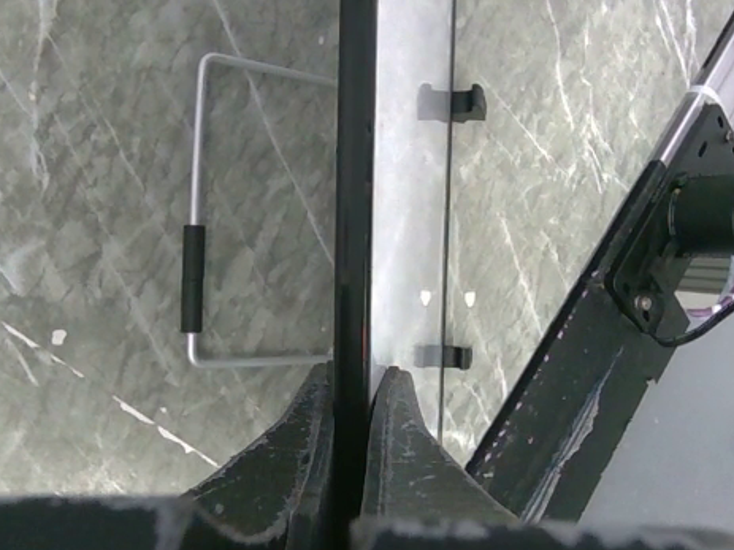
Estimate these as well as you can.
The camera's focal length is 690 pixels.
Along the optical axis, the surface at (693, 416) lies beyond the surface at (588, 335) by 85 mm.
Along the optical axis, the surface at (652, 509) lies beyond the surface at (541, 113) by 98 mm.
Along the optical axis, the surface at (581, 493) lies beyond the surface at (127, 37) by 187 mm.
The distance between the lens and the surface at (530, 414) is 478 mm.
The surface at (652, 509) and the surface at (541, 113) sit about 349 mm from each other.
